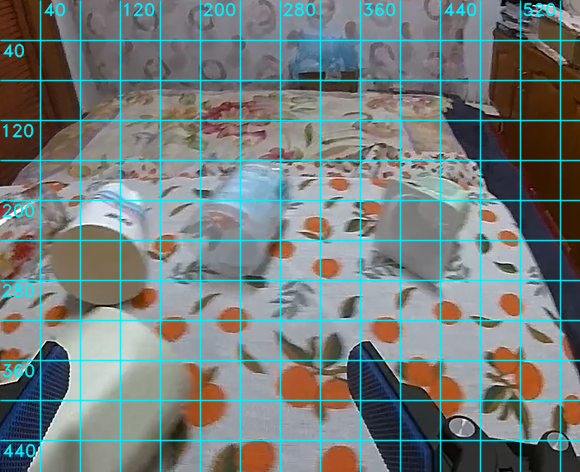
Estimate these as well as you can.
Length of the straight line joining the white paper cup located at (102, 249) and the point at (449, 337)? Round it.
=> 0.24 metres
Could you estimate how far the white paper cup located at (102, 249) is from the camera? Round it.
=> 0.23 metres
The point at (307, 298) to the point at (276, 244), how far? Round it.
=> 0.06 metres
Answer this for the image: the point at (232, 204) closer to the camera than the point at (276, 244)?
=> yes
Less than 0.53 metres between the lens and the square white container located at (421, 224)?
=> yes
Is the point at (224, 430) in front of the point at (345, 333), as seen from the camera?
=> yes
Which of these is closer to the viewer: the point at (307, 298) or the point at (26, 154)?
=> the point at (307, 298)
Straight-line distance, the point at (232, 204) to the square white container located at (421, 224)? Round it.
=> 0.13 metres
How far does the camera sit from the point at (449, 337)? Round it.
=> 0.23 metres
